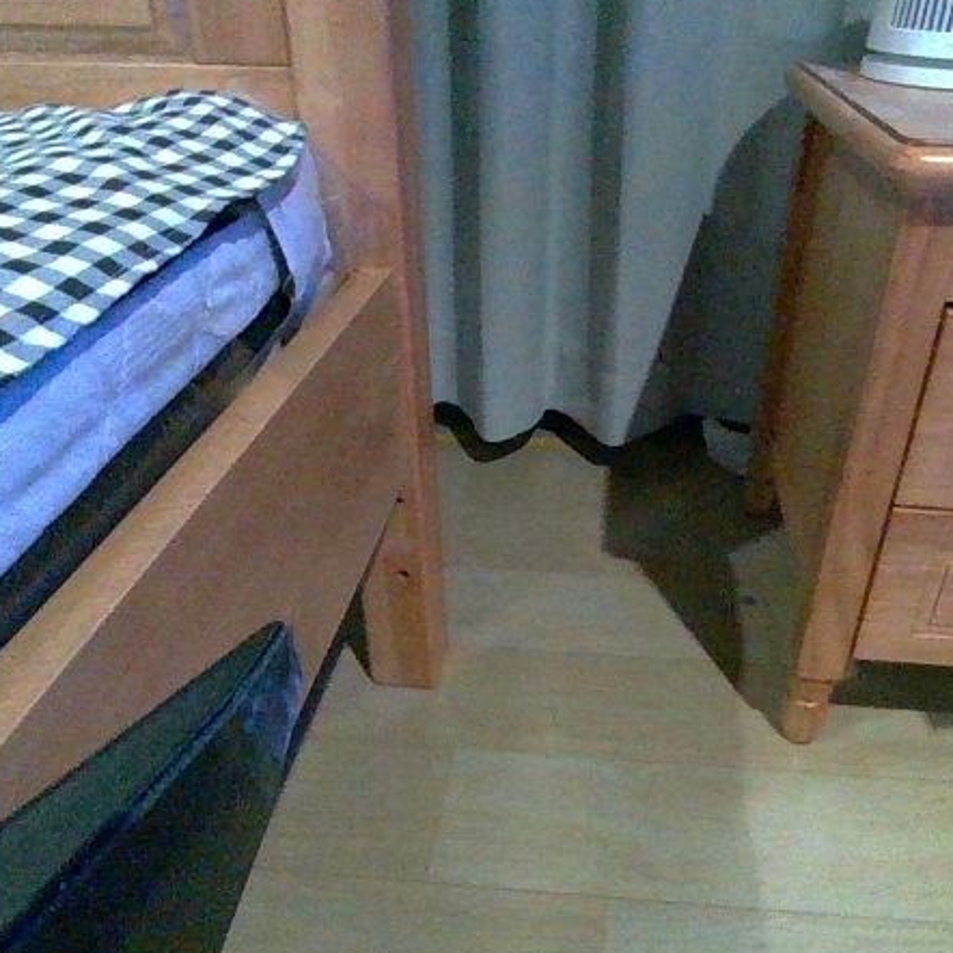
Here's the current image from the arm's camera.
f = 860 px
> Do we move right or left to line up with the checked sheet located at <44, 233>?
left
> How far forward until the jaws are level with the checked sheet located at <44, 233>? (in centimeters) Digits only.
23.8
